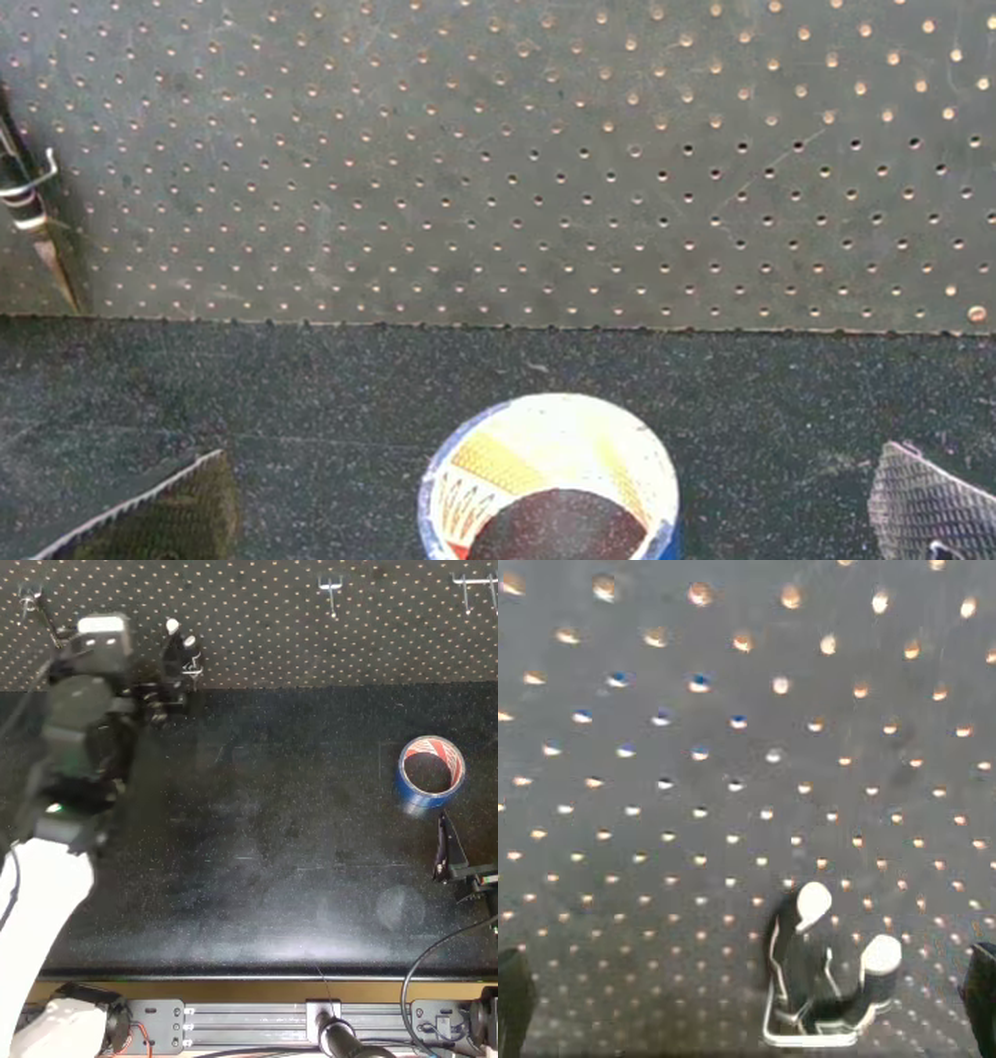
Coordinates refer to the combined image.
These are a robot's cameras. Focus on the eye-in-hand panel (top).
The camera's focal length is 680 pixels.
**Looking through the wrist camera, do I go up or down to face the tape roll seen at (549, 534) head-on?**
Down

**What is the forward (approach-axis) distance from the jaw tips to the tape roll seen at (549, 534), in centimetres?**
11.1 centimetres

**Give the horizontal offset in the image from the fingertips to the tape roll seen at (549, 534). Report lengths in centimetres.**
Left 0.5 centimetres

